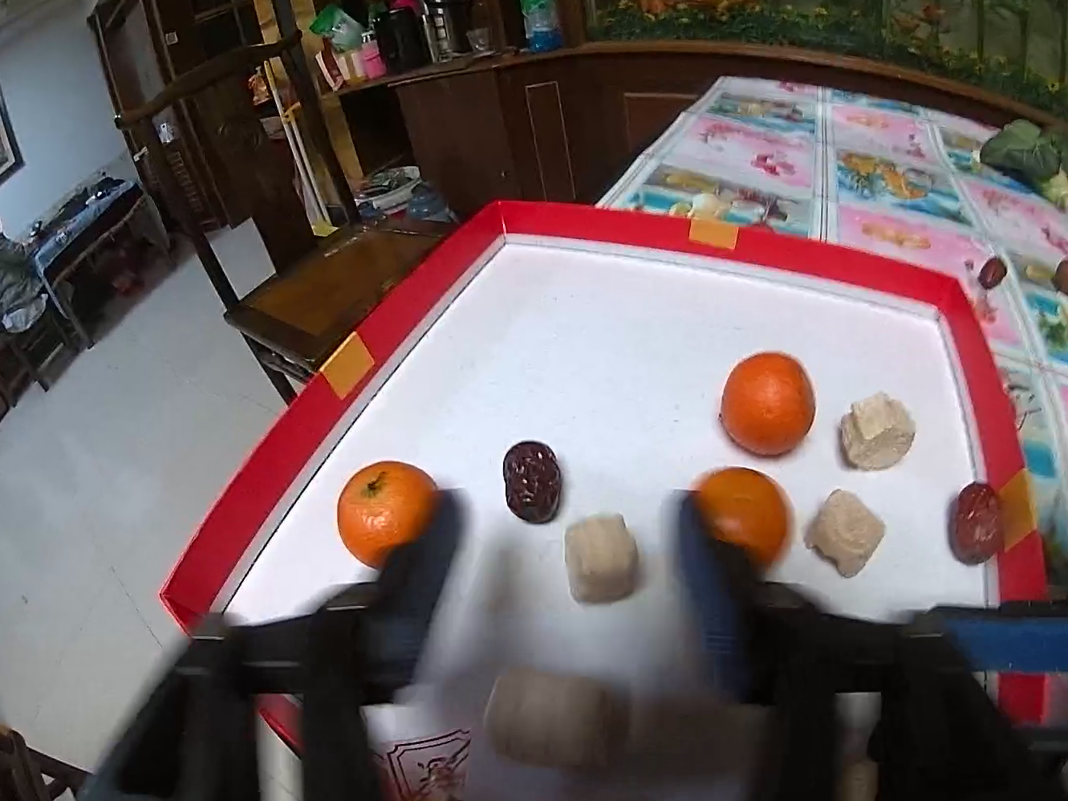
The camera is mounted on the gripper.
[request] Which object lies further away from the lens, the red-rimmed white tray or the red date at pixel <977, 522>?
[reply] It would be the red-rimmed white tray.
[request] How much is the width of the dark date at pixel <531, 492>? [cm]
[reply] 1.9 cm
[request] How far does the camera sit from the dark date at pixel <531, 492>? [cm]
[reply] The depth is 14.8 cm.
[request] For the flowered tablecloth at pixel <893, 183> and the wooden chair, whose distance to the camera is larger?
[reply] The wooden chair, by depth.
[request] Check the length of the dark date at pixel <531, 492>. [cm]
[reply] Maybe 2.7 cm.
